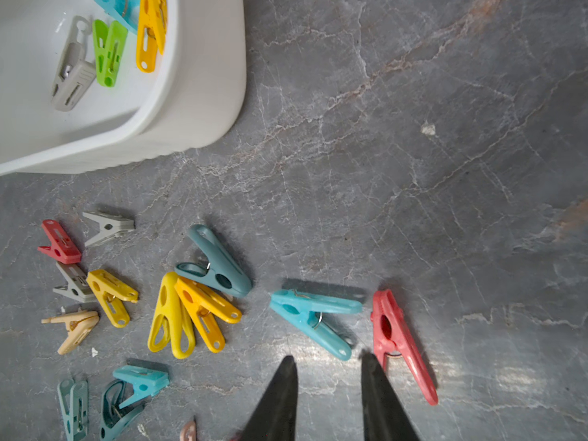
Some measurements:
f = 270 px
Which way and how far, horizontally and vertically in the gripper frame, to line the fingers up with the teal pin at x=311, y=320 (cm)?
0.8 to the left and 3.1 down
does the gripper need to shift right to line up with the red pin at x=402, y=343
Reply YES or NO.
YES
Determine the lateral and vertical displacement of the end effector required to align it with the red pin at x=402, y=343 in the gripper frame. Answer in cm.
3.9 to the right and 2.3 down
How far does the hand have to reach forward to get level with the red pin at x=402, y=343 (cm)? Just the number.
3.2
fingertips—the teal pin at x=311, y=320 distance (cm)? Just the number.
6.3
